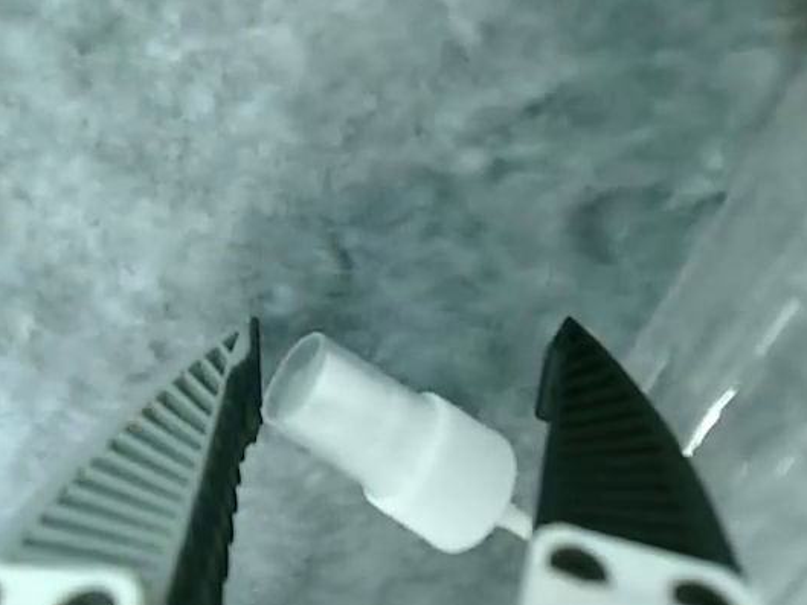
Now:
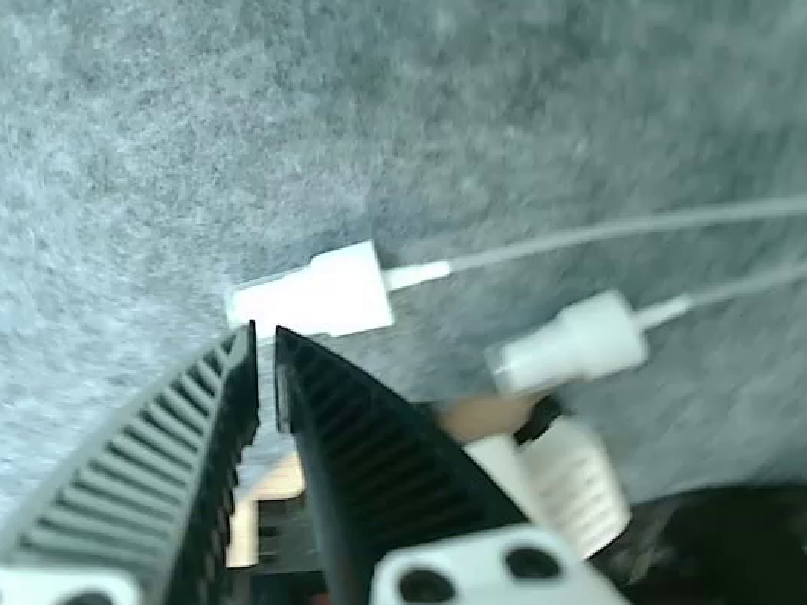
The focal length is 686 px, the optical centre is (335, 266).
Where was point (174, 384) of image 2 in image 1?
on the gripper
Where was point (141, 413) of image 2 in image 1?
on the gripper
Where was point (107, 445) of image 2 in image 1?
on the gripper
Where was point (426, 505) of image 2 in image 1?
on the gripper
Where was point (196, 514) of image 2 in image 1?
on the gripper
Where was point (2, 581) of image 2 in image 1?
on the gripper
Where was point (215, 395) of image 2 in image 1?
on the gripper
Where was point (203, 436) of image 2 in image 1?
on the gripper
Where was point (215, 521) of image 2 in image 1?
on the gripper
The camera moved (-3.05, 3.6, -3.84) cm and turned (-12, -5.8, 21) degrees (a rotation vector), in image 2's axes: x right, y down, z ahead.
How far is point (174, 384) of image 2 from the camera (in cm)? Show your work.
In image 1: it moves with the camera, so can't triangulate
Depth by eye ≈ 11.4 cm
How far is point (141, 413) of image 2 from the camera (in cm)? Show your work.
In image 1: it moves with the camera, so can't triangulate
Depth by eye ≈ 10.7 cm
